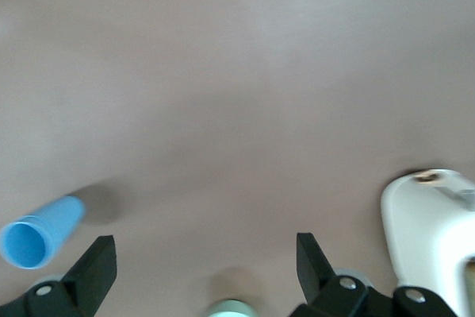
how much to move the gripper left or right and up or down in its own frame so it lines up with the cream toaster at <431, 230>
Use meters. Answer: The gripper should go 0.293 m to the right and 0.110 m down.
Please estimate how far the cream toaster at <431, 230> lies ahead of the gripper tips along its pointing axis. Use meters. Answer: 0.238 m ahead.
